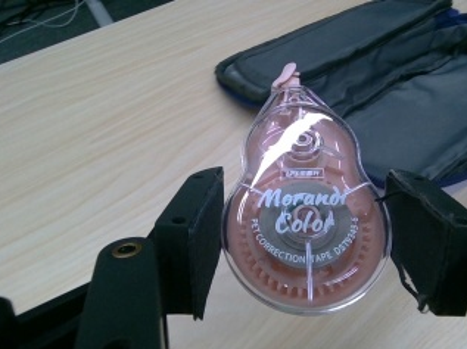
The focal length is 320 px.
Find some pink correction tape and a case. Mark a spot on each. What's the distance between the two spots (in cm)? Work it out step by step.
Pink correction tape: pixel (307, 239), depth ~ 7.8 cm
Case: pixel (444, 81), depth ~ 28.6 cm
Difference across the image ~ 17.4 cm
Depth difference = 28.6 - 7.8 = 20.8 cm
Straight-line distance = sqrt(difference across the image**2 + depth difference**2) = sqrt(17.4**2 + 20.8**2) = 27.1 cm
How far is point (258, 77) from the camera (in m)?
0.267
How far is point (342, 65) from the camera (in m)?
0.265
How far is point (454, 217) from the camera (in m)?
0.073
